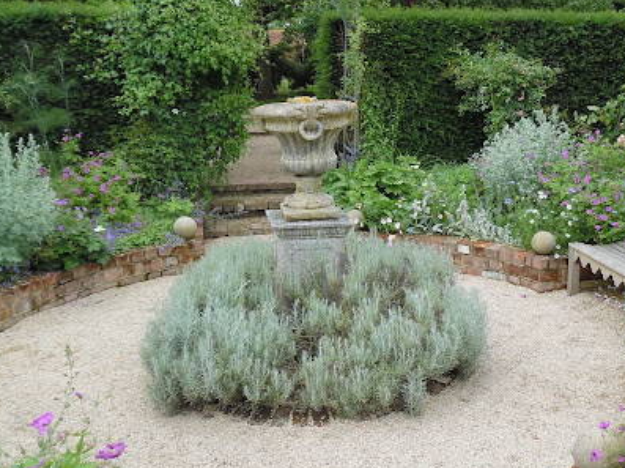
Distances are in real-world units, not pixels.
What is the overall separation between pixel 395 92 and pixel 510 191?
8.54 feet

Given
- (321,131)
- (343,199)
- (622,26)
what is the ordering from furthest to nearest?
(622,26), (343,199), (321,131)

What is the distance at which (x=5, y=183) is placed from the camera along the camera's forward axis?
4.94 metres

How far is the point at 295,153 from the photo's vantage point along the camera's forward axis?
492 cm

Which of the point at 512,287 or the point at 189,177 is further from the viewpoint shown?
the point at 189,177

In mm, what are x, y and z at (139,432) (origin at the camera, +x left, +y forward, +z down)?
(819, 3397, 942)

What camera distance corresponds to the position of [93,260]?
5618 millimetres

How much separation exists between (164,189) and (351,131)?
8.09 ft

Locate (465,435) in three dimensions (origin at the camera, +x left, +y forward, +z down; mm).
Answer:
(-727, 3247, 953)

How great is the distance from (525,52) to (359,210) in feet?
12.4

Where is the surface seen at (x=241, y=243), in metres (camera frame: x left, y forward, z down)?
(0.51, 5.11, 0.07)

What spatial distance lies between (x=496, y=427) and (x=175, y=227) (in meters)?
3.72

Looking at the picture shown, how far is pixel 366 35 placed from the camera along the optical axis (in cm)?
827

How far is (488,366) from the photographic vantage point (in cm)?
401

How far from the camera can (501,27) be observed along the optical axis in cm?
849

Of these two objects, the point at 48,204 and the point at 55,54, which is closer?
the point at 48,204

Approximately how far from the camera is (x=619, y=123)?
8128 millimetres

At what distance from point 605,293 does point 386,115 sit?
4.01m

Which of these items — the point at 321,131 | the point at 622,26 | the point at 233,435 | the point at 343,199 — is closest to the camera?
the point at 233,435

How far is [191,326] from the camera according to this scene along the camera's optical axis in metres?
3.71

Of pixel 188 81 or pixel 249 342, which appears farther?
pixel 188 81

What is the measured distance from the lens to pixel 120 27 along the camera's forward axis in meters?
7.17

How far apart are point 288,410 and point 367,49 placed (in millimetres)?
5798
